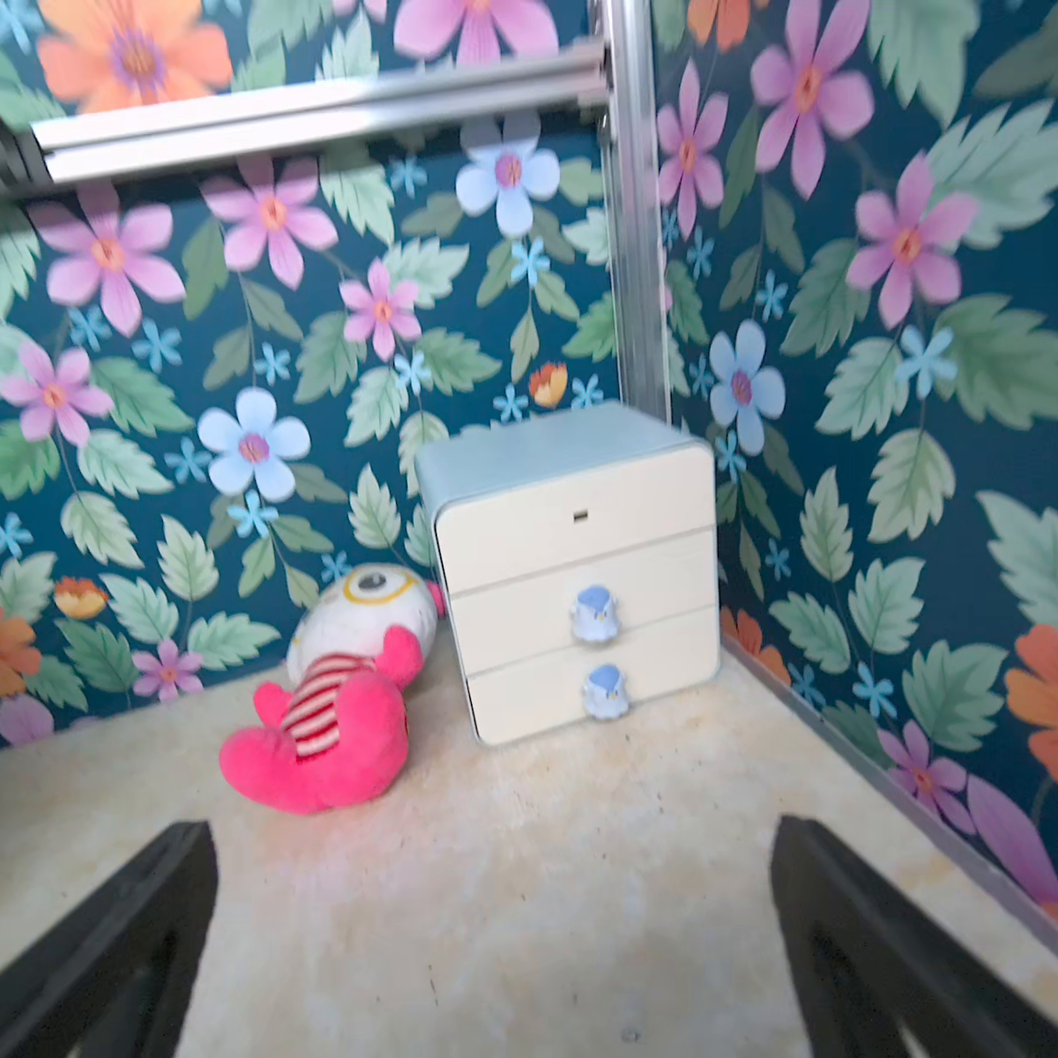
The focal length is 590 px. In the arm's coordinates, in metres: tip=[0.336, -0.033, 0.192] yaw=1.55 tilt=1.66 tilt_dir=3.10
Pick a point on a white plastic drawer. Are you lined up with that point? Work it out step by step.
White plastic drawer: at (511, 534)
Spot straight below the gripper: below the picture
Offset right in the picture ~ 0.008 m
Offset up in the picture ~ 0.255 m
Picture right, in the arm's axes = (cos(yaw), sin(yaw)) = (cos(1.55), sin(1.55)) = (0.021, 1.000)
Picture up, in the arm's axes = (-sin(yaw), cos(yaw)) = (-1.000, 0.021)
Move = offset right * picture right + offset up * picture up = 0.008 * (0.021, 1.000) + 0.255 * (-1.000, 0.021) = (-0.255, 0.013) m
New position = tip + move = (0.336, -0.033) + (-0.255, 0.013) = (0.081, -0.020) m
Length of the move = sqrt((-0.255)**2 + 0.013**2) = 0.255 m
Lined up (within 0.02 m)? 0.255 >= 0.02, so no
